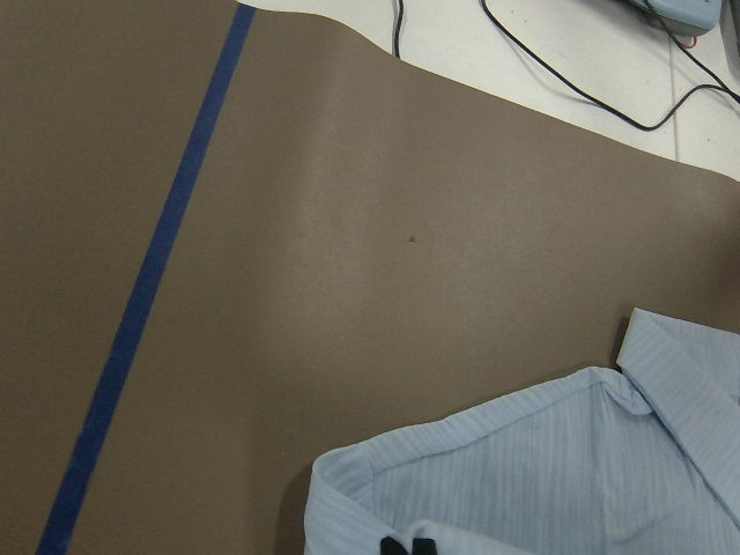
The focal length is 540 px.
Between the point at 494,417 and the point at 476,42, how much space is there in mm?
378

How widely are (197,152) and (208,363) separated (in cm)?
10.8

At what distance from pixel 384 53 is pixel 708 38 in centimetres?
49.2

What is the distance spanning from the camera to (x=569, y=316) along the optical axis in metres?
0.30

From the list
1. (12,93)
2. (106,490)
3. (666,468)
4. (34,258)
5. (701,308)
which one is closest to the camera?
(106,490)

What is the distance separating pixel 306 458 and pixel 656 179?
0.950 ft

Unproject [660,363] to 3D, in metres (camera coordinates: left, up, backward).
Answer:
(-0.164, -0.047, -0.303)

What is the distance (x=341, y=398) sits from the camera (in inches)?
9.91

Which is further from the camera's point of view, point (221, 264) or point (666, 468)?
point (666, 468)

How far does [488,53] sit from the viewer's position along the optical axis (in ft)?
1.66

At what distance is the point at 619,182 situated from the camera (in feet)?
1.14

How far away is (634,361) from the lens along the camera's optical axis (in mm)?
299

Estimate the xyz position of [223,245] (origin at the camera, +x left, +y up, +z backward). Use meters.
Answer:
(0.071, 0.017, -0.260)

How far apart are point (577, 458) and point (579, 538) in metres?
0.04

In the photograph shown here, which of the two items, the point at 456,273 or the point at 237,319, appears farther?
the point at 456,273

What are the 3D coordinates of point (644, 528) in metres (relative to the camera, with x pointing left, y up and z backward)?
(-0.140, -0.127, -0.273)

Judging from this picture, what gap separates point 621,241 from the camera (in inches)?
13.09

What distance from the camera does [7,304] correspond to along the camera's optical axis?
225 millimetres

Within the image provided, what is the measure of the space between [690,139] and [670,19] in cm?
13.6

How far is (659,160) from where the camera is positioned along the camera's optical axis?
36.6cm

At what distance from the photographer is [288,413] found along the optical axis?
9.55 inches

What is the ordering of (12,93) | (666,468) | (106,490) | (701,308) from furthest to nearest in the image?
(701,308), (666,468), (12,93), (106,490)
